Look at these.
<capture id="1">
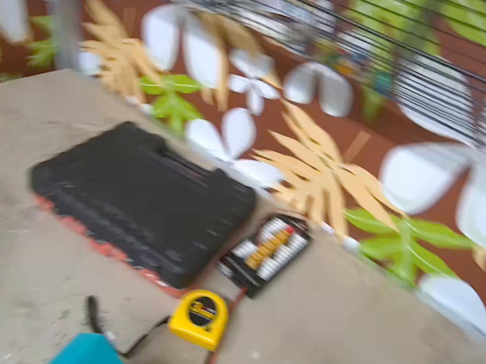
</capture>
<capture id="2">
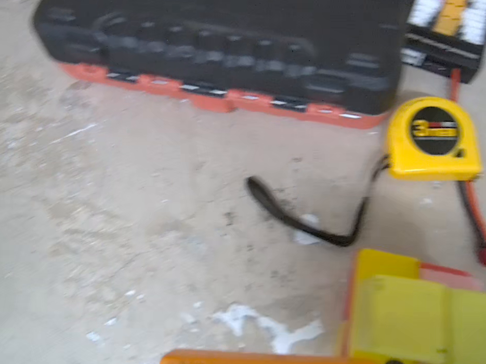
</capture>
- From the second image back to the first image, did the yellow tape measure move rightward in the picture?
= no
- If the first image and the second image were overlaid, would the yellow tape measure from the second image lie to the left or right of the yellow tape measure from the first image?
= right
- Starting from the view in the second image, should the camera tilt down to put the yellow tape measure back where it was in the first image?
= no
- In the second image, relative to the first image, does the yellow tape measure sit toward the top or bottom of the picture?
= top
